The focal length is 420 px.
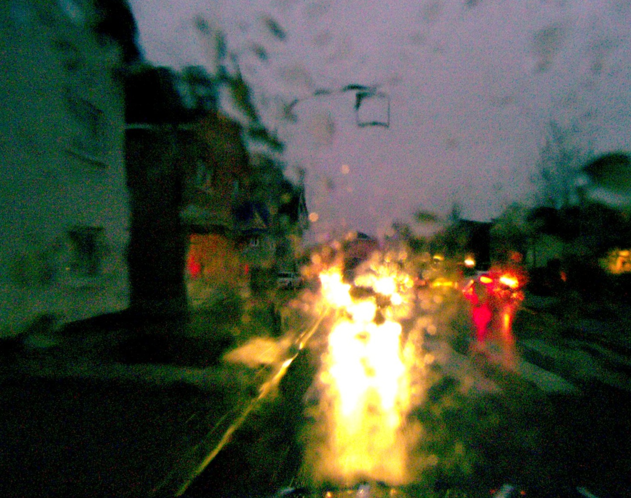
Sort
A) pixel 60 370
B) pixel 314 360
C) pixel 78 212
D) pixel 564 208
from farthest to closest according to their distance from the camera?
pixel 564 208, pixel 78 212, pixel 314 360, pixel 60 370

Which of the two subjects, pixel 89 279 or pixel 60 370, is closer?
pixel 60 370

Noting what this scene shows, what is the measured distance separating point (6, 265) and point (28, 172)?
1.72m

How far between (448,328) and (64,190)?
964cm

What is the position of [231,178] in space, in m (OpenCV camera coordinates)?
(-3.78, -3.27, 21.13)

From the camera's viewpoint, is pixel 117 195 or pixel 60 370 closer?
pixel 60 370

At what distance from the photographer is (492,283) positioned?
19.8 meters

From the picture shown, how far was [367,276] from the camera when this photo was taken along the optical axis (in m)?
14.8

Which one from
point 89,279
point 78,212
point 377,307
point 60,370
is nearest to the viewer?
point 60,370

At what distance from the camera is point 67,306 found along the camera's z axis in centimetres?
911

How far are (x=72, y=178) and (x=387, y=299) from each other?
33.4ft

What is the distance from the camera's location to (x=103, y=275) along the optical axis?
1057 centimetres

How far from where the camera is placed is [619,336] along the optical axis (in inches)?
364

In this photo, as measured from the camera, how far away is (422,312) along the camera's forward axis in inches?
623

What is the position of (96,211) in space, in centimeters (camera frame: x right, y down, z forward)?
(-481, -80, 1034)

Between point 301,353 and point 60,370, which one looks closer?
point 60,370

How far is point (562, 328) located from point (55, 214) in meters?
12.5

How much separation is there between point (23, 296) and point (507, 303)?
58.1 ft

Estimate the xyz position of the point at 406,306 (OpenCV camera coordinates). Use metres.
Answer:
(4.17, 2.60, 18.41)

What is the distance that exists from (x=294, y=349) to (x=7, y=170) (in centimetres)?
583

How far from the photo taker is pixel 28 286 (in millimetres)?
8007

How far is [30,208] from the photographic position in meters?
8.15

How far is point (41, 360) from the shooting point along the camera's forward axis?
7680 millimetres
